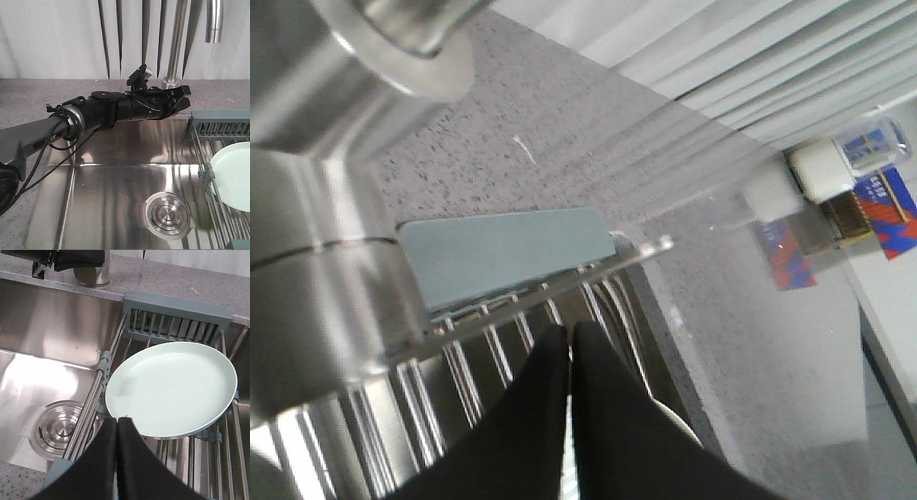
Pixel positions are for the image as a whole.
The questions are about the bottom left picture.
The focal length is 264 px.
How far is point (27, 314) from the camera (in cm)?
56.1
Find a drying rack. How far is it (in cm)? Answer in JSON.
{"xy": [177, 317], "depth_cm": 48.6}
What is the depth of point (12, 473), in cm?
23.2
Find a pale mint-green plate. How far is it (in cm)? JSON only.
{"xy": [172, 388], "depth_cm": 39.5}
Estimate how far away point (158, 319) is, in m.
0.51
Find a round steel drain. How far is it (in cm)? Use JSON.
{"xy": [62, 430], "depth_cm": 51.5}
